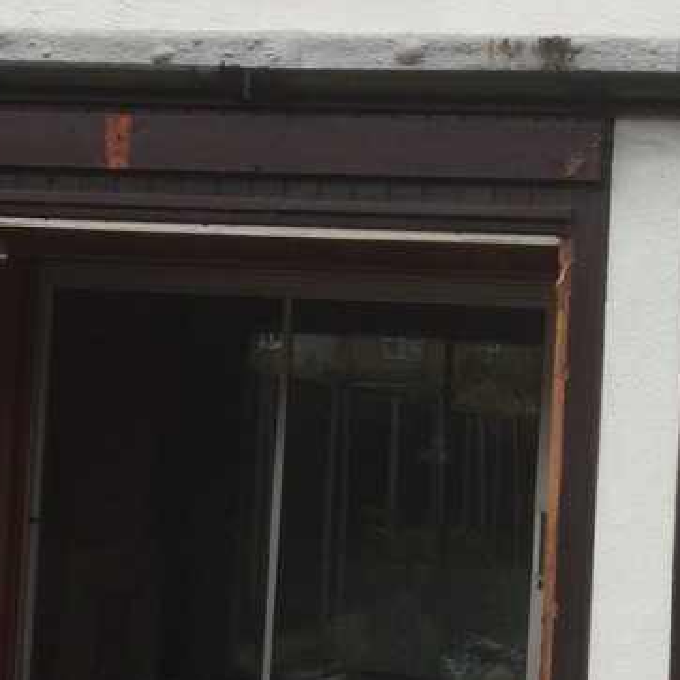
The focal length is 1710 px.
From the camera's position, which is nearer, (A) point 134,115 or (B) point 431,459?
(A) point 134,115

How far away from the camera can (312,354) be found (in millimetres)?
8544

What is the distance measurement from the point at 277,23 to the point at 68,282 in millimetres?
3163

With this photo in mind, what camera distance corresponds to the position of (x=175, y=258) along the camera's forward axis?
8546mm

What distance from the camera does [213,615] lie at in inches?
343

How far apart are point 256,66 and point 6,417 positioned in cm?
356

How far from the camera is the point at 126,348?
8781 mm

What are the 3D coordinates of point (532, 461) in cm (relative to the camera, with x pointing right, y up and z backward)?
(94, -59, -824)

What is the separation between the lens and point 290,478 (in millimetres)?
8578

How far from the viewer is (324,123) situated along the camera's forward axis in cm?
562

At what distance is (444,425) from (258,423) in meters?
0.95

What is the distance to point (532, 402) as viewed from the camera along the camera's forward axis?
8.22m

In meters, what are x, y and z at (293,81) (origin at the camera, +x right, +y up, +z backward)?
(-0.15, 0.84, -5.59)

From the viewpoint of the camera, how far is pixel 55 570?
880cm

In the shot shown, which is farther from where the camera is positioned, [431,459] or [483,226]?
[431,459]

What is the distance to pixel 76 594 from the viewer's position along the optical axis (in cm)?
883

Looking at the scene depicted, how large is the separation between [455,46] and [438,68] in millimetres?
101

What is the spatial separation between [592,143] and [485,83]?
1.28 feet

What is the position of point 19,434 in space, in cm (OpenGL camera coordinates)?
(-159, -48, -864)

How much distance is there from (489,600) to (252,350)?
172cm

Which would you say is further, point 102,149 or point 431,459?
point 431,459
